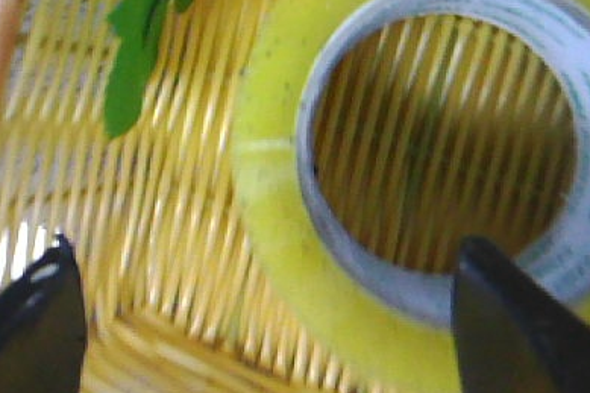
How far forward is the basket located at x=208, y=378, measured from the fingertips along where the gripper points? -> ~0.072 metres
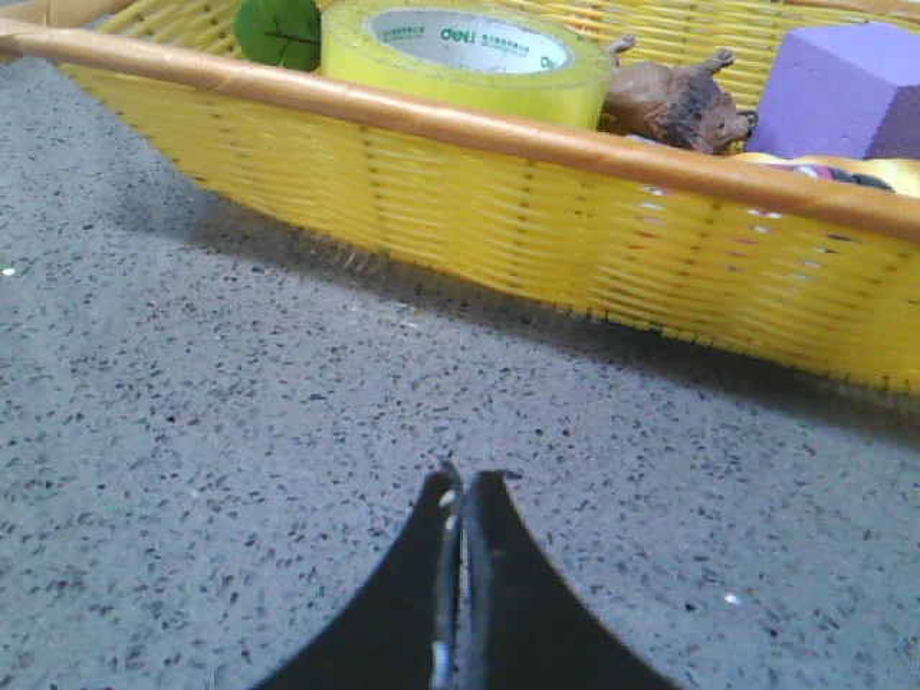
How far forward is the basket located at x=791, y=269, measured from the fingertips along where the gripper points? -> ~0.068 metres
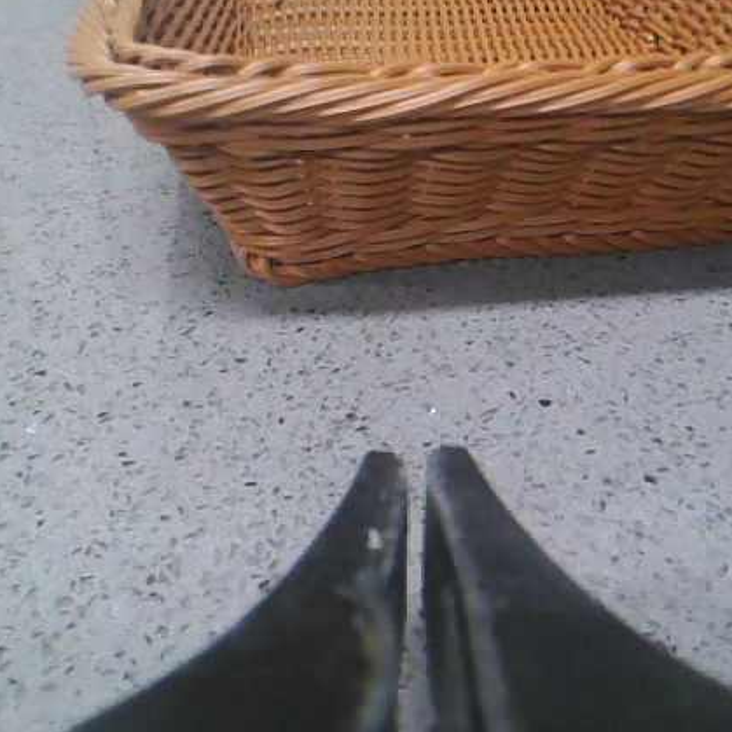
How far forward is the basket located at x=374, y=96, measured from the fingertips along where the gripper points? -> ~0.086 metres
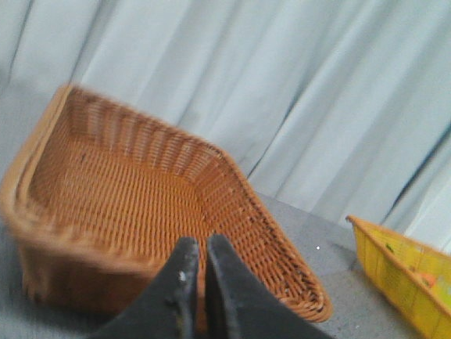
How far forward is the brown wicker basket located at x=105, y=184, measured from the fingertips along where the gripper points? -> ~0.284 metres
